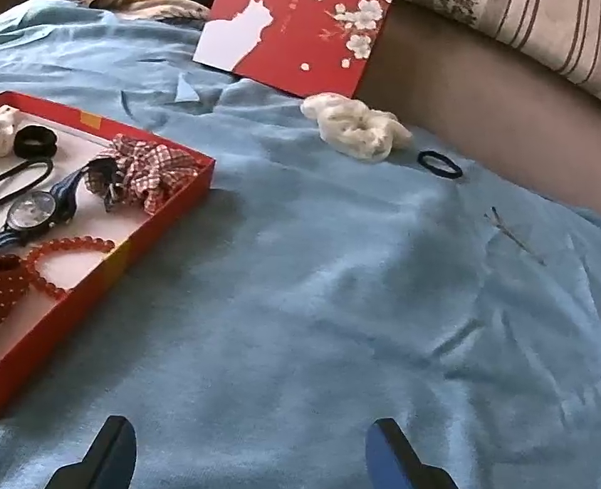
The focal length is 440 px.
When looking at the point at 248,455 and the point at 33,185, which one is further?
the point at 33,185

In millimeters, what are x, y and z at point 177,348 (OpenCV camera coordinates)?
(-70, 59, 240)

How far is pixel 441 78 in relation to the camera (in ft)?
1.985

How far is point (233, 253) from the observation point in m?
0.315

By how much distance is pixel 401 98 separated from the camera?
634mm

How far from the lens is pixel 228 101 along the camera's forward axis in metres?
0.515

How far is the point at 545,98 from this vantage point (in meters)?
0.564

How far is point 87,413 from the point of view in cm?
19.1

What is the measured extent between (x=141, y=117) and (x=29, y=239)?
218 millimetres

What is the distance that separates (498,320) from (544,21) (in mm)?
451

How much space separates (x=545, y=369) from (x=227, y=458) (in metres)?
0.268

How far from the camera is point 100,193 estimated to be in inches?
12.31

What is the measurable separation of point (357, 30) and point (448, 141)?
0.715 feet

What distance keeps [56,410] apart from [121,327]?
6.6 cm

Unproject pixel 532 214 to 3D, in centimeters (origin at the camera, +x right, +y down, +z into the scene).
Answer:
(30.1, -4.8, 51.4)

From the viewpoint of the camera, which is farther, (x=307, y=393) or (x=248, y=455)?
(x=307, y=393)

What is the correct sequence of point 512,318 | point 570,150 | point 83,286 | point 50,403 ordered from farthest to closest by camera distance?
1. point 570,150
2. point 512,318
3. point 83,286
4. point 50,403

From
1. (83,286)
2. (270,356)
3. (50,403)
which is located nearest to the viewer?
(50,403)

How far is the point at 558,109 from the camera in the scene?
0.563 meters

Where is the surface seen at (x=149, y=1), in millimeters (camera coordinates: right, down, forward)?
(-261, -464, 696)

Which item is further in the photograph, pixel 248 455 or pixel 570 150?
pixel 570 150

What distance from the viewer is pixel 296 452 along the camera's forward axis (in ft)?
0.689

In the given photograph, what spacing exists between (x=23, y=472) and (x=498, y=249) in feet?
1.434
